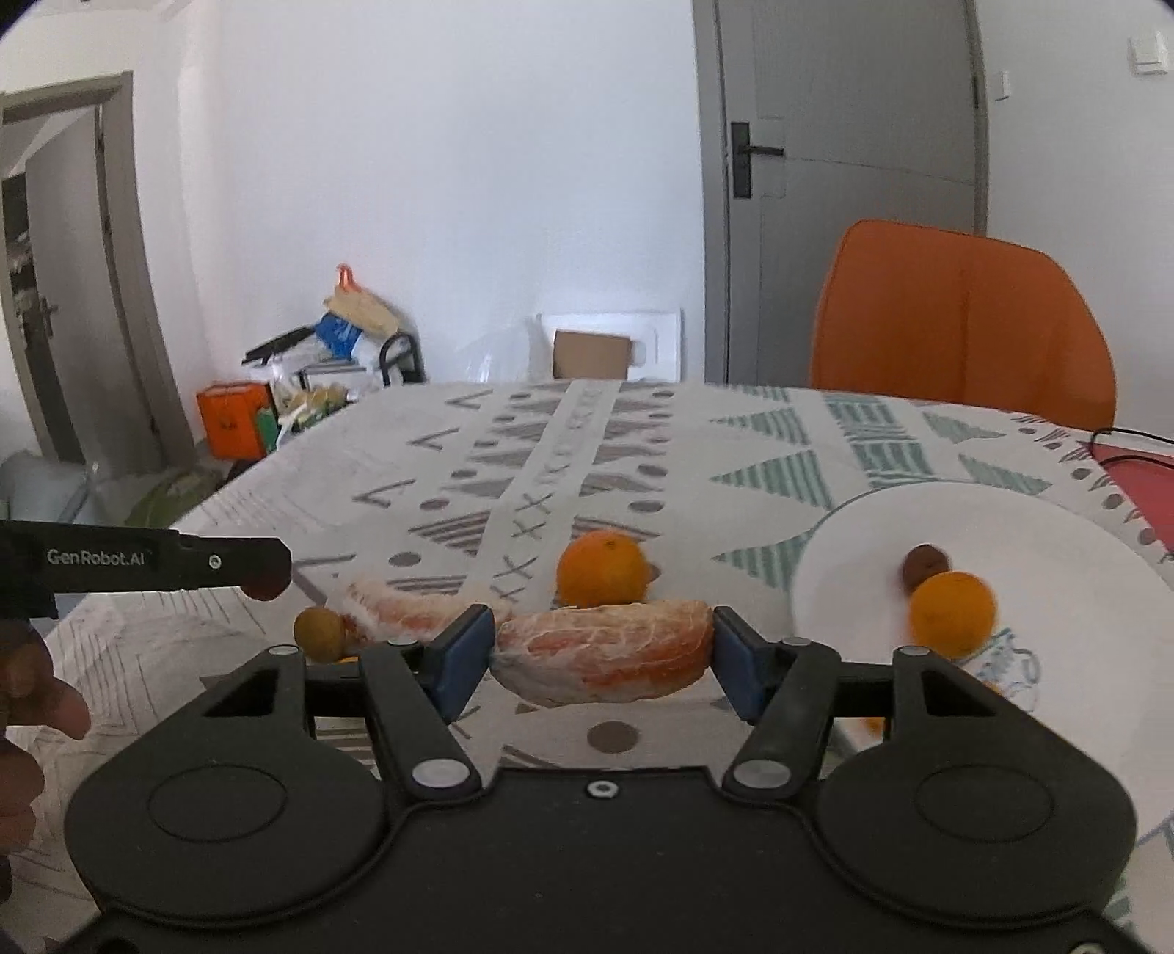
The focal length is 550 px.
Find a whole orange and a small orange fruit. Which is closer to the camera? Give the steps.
Whole orange: pixel (601, 568), depth ~ 23.1 cm
Small orange fruit: pixel (952, 607), depth ~ 18.2 cm
Compare the depths: 18.2 < 23.1
Answer: small orange fruit
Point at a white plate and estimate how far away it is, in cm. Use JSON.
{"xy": [1054, 667], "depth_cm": 17.3}
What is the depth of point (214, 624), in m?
0.237
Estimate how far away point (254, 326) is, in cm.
197.1
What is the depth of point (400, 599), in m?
0.237
